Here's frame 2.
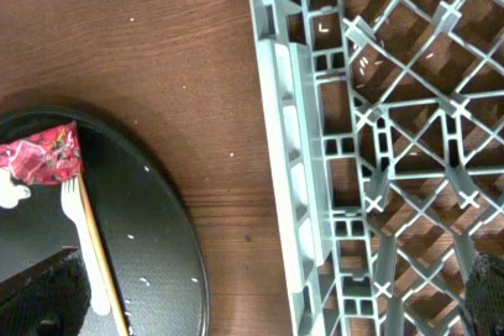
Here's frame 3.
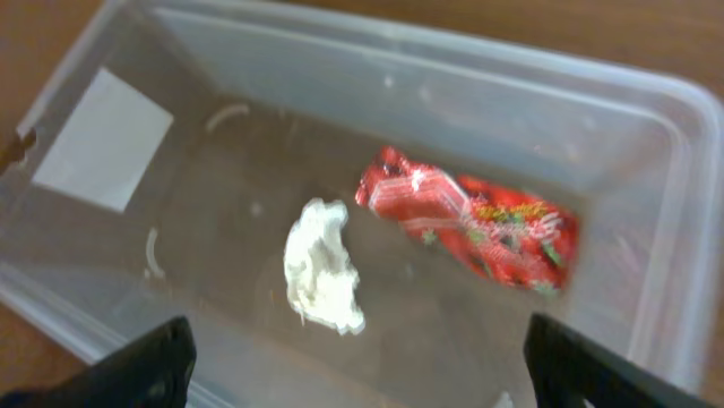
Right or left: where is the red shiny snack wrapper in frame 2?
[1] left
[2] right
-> 1
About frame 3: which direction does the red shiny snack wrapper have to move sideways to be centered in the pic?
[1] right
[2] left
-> 2
